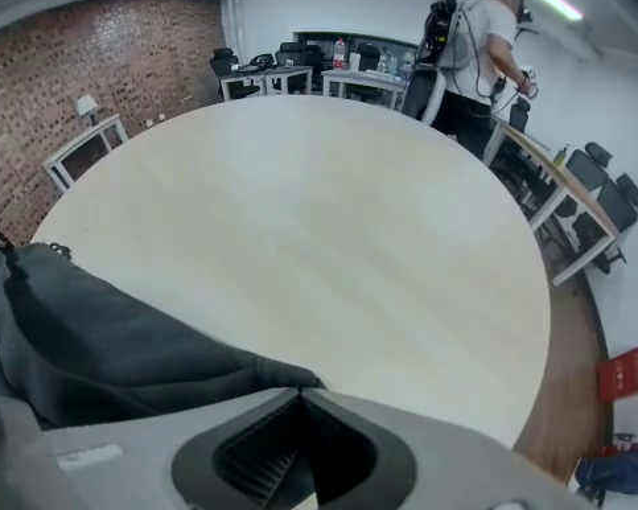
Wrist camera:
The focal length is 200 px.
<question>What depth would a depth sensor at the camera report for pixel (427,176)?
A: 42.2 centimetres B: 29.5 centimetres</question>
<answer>B: 29.5 centimetres</answer>
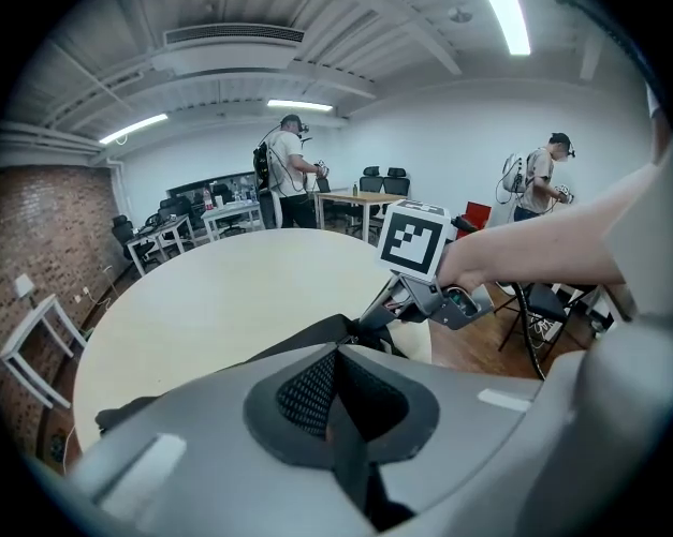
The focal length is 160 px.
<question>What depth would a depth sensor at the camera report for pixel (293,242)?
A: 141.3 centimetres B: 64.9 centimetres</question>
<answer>B: 64.9 centimetres</answer>
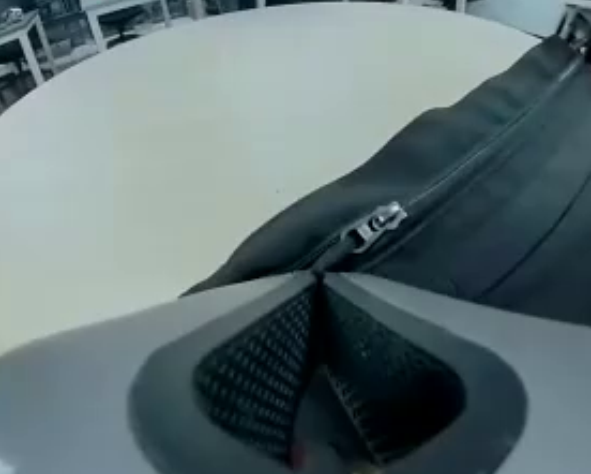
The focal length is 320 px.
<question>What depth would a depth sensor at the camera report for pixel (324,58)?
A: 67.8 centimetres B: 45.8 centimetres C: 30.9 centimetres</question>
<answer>B: 45.8 centimetres</answer>
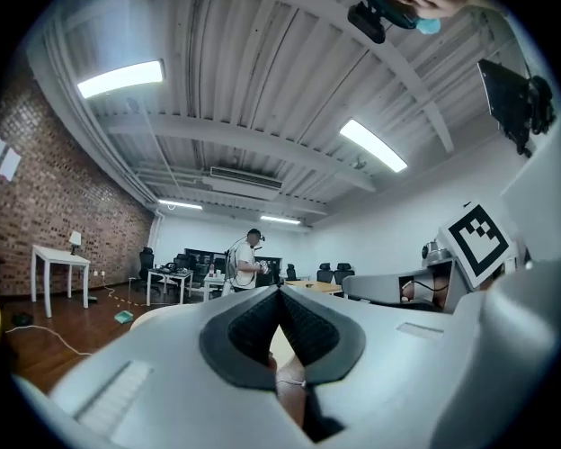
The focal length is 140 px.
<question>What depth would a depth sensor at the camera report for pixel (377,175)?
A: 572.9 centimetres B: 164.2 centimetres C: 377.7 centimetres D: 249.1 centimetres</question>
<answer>D: 249.1 centimetres</answer>
